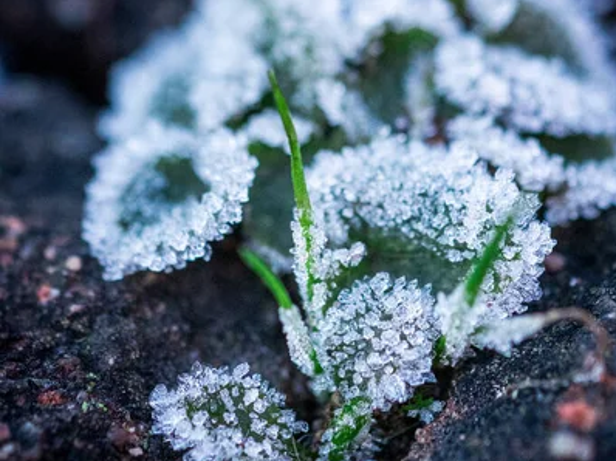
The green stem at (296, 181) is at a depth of 7.8 centimeters.
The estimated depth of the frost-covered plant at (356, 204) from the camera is 8.5 centimeters.
